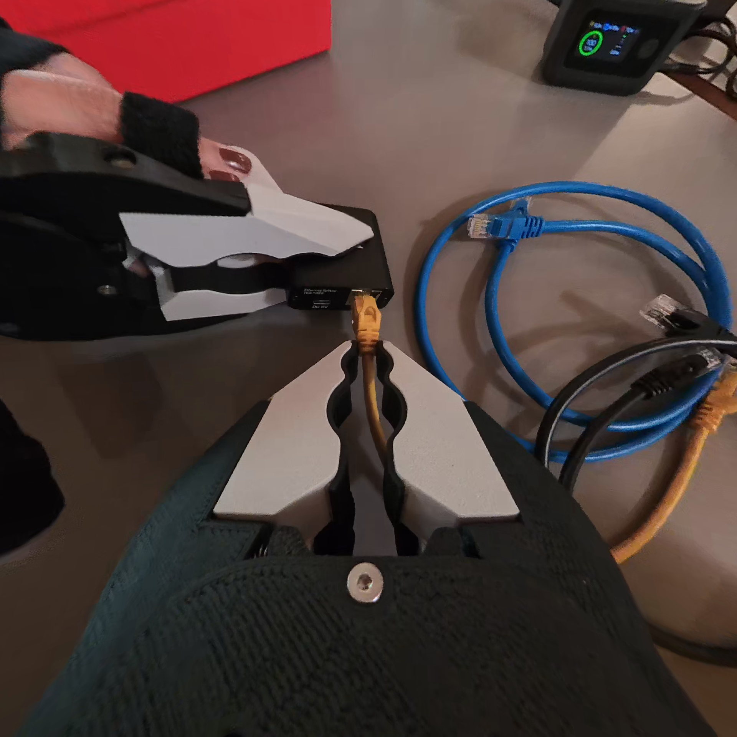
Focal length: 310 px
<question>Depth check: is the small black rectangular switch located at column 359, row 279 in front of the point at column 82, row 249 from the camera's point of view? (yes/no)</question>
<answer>no</answer>
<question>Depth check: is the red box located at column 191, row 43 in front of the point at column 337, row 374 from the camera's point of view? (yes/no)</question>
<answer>no</answer>
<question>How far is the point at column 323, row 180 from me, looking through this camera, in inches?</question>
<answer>8.1in</answer>
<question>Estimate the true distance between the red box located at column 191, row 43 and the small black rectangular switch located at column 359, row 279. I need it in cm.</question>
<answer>21.2cm</answer>
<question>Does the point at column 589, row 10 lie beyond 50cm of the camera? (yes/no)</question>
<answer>no</answer>
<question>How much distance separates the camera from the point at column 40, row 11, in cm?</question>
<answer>16.0cm</answer>
